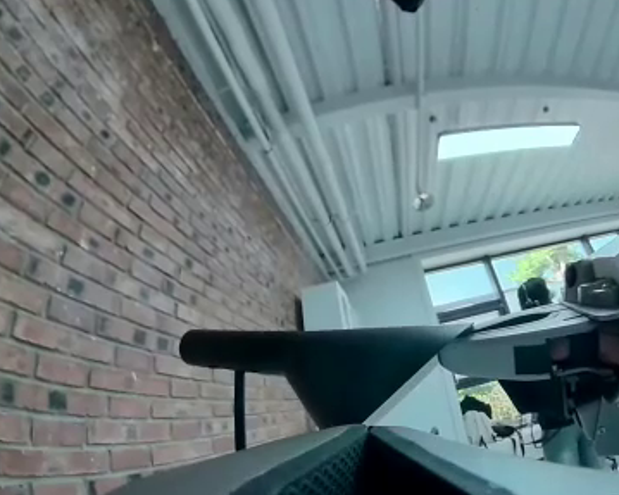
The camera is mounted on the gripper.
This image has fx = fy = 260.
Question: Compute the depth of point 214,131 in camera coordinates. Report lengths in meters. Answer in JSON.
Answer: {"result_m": 1.327}

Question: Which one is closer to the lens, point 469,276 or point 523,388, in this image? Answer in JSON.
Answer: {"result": "point 523,388"}

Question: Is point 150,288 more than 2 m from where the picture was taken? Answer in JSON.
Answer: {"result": false}

